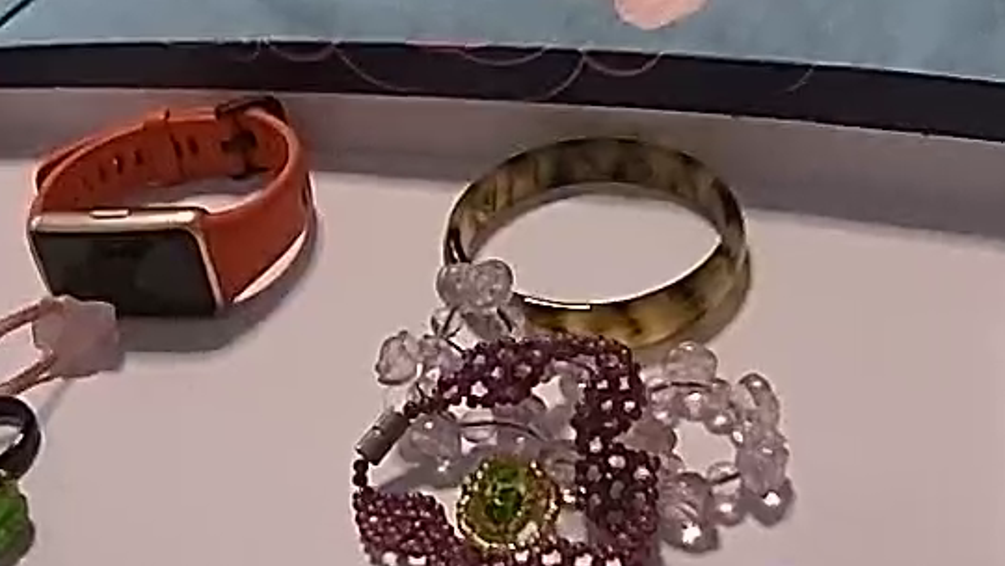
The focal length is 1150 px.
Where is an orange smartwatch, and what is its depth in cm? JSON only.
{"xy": [101, 228], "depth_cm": 23.1}
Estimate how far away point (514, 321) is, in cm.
20.3
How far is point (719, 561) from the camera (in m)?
0.178
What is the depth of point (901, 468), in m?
0.185
